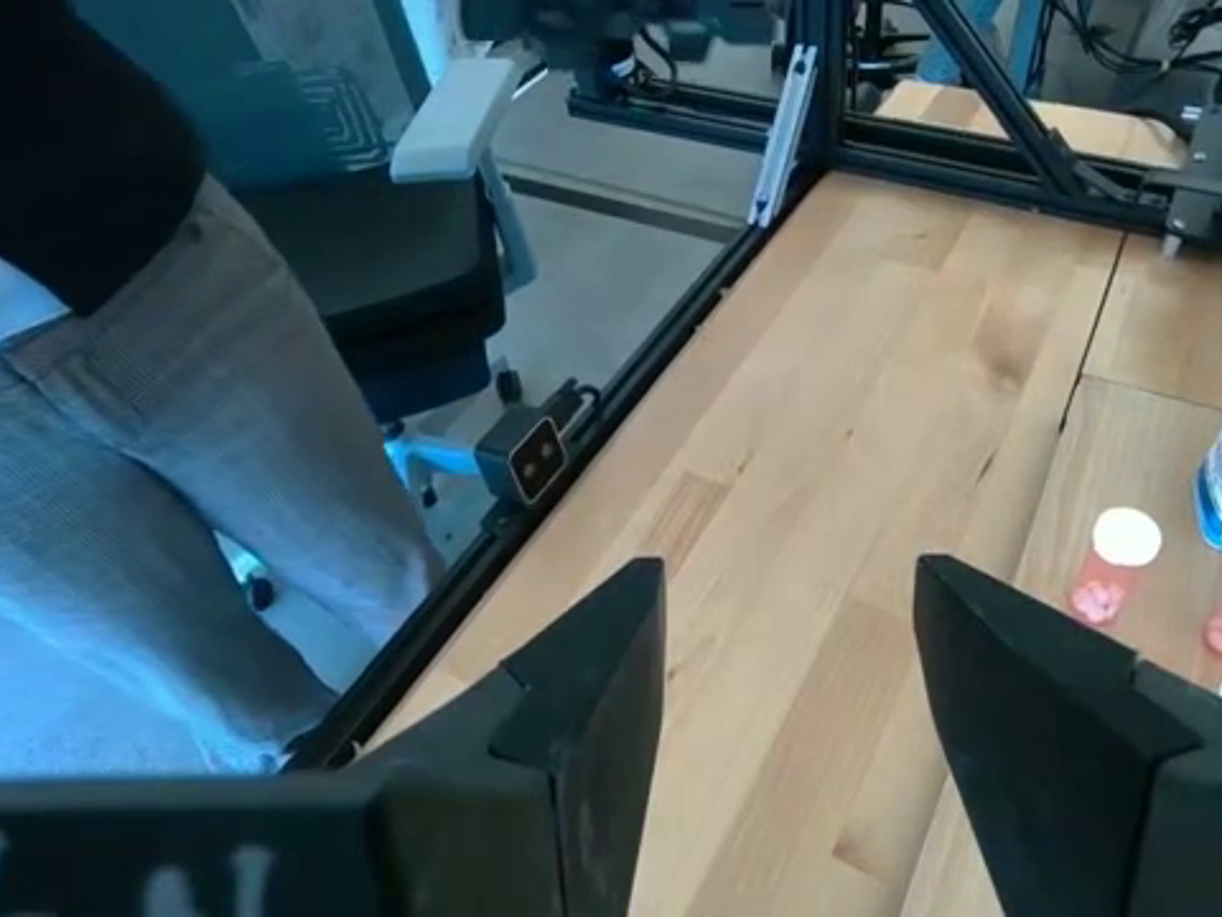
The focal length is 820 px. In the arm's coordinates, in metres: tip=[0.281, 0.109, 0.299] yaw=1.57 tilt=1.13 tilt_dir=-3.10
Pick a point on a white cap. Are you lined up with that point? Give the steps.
White cap: at (1123, 531)
Going straight down, the gripper lands: below the picture
Gap right in the picture ≈ 0.144 m
Gap up in the picture ≈ 0.159 m
Picture right, in the arm's axes = (cos(yaw), sin(yaw)) = (cos(1.57), sin(1.57)) = (0.001, 1.000)
Picture up, in the arm's axes = (-sin(yaw), cos(yaw)) = (-1.000, 0.001)
Move = gap right * picture right + gap up * picture up = 0.144 * (0.001, 1.000) + 0.159 * (-1.000, 0.001) = (-0.159, 0.144) m
Target = tip + move = (0.281, 0.109) + (-0.159, 0.144) = (0.122, 0.253) m
Distance to move = sqrt((-0.159)^2 + 0.144^2) = 0.215 m
Lined up (within 0.02 m)? 0.215 >= 0.02, so no
